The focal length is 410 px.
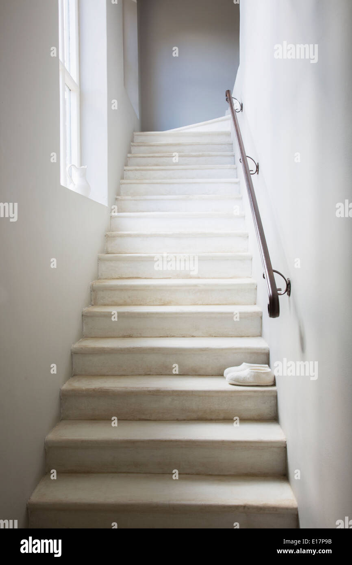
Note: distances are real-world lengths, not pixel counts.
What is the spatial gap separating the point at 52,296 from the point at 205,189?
2117mm

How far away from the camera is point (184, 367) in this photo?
2346 millimetres

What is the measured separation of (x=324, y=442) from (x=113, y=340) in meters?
1.44

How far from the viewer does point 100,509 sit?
1.72 meters

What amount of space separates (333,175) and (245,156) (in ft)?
4.20

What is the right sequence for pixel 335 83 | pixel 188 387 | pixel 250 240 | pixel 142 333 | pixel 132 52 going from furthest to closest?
pixel 132 52, pixel 250 240, pixel 142 333, pixel 188 387, pixel 335 83

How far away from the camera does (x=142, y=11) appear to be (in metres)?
6.09

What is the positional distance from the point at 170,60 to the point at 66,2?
313 cm

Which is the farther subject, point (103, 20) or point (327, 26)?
point (103, 20)

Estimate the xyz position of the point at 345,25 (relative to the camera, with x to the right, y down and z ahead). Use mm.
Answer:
(483, -731, 1167)

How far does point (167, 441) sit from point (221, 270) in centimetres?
140

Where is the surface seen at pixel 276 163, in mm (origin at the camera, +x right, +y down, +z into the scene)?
(509, -604, 2082)

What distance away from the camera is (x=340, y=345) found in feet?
4.04

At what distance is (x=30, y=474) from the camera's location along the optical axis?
176cm

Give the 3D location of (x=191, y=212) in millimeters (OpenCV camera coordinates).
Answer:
(130, -583, 3410)

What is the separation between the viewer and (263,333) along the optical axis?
8.13 ft

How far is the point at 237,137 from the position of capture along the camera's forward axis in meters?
2.72

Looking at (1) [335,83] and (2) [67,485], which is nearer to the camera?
(1) [335,83]

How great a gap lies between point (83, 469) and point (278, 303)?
1210mm

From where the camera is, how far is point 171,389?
2104 mm

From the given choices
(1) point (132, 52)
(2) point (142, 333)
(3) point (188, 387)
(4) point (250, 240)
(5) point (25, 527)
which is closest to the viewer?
(5) point (25, 527)

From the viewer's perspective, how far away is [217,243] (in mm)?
3148

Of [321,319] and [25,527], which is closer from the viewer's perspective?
[321,319]
